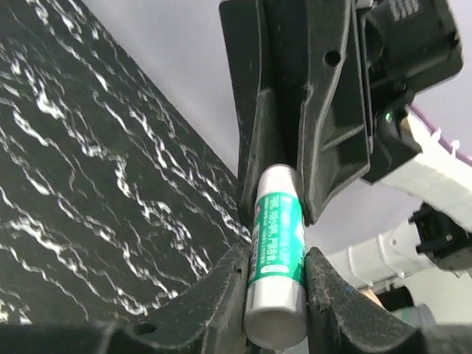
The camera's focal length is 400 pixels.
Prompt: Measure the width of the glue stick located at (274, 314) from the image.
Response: Approximately 1.7cm

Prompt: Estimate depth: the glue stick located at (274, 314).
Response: Approximately 11.5cm

